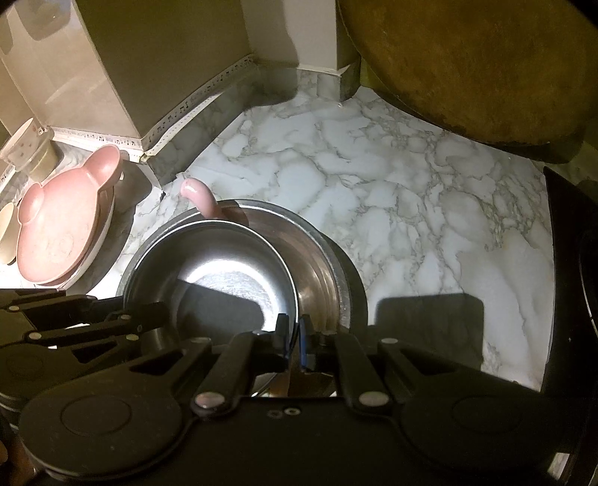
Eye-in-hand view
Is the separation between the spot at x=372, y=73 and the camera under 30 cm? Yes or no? no
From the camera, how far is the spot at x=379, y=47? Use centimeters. The spot at x=379, y=47 sits about 27.5 cm away.
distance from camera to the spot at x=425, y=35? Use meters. 0.229 m or so.
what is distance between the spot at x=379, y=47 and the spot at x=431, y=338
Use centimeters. ~34.6 cm
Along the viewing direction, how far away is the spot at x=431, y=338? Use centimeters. The spot at x=431, y=338 sits about 21.6 cm away.
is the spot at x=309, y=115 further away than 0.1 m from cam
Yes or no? yes
